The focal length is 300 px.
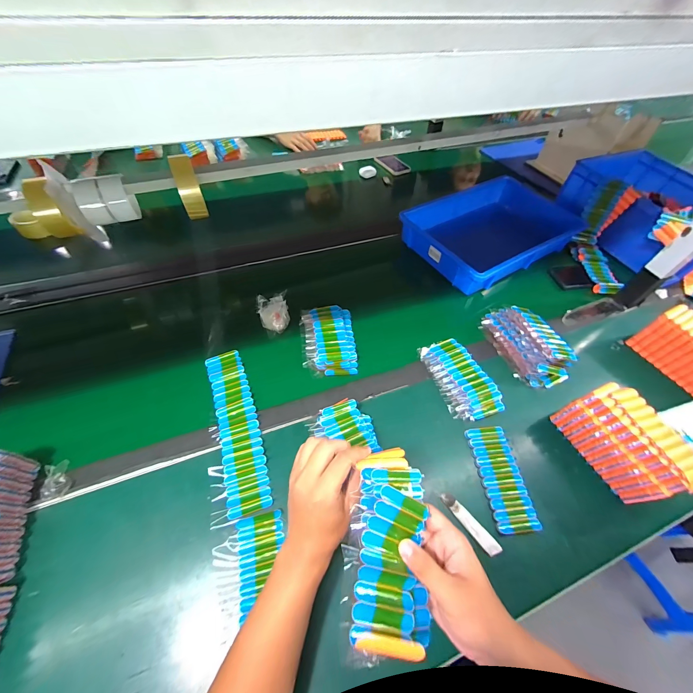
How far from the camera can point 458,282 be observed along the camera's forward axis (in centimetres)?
71.3

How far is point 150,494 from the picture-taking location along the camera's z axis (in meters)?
0.439

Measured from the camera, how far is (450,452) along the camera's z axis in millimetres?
503

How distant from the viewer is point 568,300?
0.762 meters

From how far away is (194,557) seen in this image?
1.319ft

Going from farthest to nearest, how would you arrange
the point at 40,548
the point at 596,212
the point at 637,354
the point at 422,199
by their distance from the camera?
the point at 422,199
the point at 596,212
the point at 637,354
the point at 40,548

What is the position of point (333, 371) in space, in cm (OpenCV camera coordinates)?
(-2.5, 4.9, 57.4)

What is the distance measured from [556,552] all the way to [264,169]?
1.361 metres

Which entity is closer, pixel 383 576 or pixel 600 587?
pixel 383 576

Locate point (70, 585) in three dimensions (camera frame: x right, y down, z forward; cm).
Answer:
(-35.4, 30.7, 38.1)

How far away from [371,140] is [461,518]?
1240 mm

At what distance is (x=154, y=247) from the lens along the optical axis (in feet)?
4.501

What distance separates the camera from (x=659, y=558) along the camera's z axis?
1.135 metres

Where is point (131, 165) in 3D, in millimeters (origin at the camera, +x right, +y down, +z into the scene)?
(-846, -712, 1165)

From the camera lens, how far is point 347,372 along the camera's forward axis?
575mm

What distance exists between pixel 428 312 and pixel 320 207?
3.753 feet

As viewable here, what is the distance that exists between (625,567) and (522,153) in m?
1.580

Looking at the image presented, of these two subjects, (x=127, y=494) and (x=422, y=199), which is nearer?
(x=127, y=494)

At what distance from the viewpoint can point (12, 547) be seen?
0.382 metres

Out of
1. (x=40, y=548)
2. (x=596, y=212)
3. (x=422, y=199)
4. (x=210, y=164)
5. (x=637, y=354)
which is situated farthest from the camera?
(x=422, y=199)

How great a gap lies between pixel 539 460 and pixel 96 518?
69.0cm

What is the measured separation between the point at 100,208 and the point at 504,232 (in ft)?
3.493
